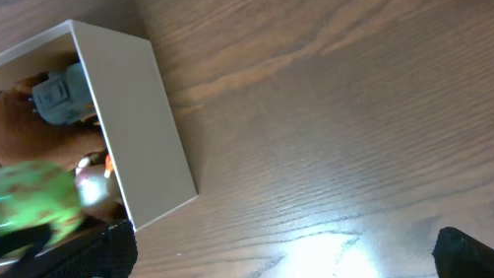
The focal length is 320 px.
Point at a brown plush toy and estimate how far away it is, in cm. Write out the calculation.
Location: (22, 138)
Endpoints: (13, 88), (59, 165)
Size in pixels = √((59 − 13)² + (165 − 88)²) = 90 px
Real size ≈ 9.5 cm
Depth = focal length × real size ÷ size in pixels = 320 × 9.5 ÷ 90 = 33.8 cm
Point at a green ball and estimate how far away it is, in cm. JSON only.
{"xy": [28, 198], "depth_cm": 28.9}
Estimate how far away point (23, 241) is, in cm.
26.1
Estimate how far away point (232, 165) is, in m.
0.347
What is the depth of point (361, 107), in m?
0.308
